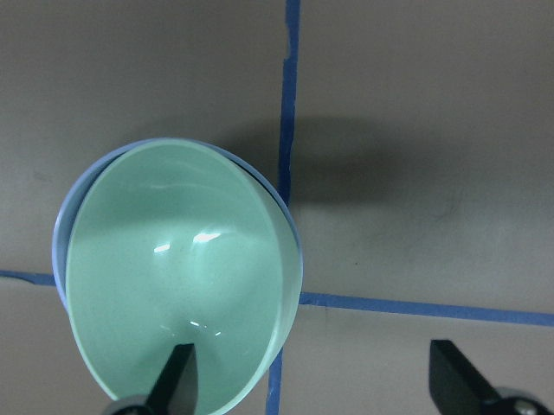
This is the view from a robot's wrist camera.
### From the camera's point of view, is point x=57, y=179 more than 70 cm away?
No

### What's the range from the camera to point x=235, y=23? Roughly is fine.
About 28 cm

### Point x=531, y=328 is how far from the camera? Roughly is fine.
About 31 cm

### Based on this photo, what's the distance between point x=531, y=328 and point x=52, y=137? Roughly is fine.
About 39 cm

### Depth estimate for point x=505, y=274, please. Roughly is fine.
About 30 cm

